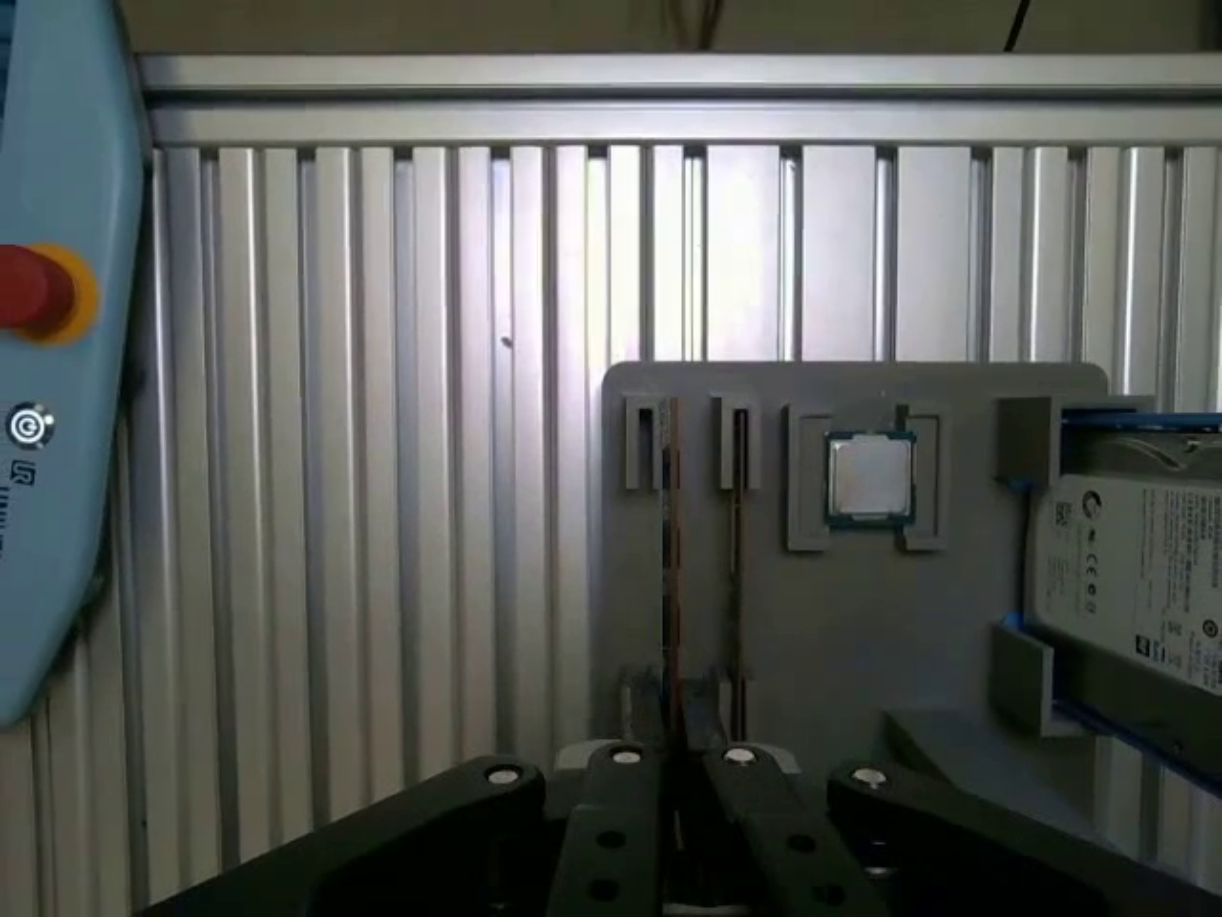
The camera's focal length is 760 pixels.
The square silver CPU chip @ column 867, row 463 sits 11.5 in from the camera.
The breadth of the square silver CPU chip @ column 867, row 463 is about 1.3 in.
